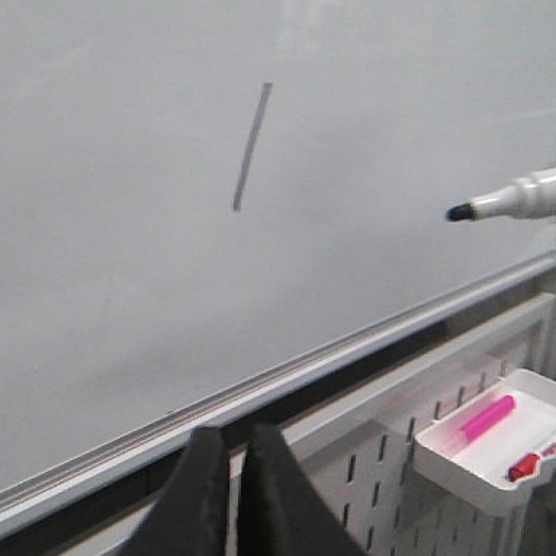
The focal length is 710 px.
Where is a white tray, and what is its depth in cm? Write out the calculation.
Location: (552, 420)
Edge pixels: (475, 400), (549, 479)
Span in pixels = √((549 − 475)² + (479 − 400)²) = 108 px
Real span ≈ 9.4 cm
Depth = focal length × real span ÷ span in pixels = 710 × 9.4 ÷ 108 = 61.8 cm
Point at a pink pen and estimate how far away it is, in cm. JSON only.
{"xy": [504, 405], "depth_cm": 67.2}
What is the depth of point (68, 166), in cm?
28.4
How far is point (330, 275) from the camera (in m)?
0.429
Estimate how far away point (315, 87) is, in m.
0.375
